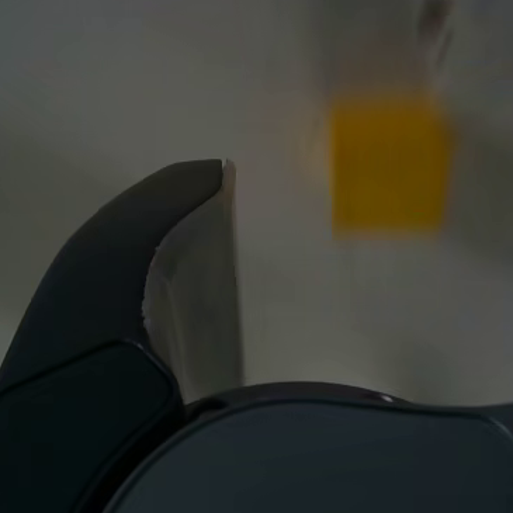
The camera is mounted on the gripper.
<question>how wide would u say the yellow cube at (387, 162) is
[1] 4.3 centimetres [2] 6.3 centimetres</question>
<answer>1</answer>
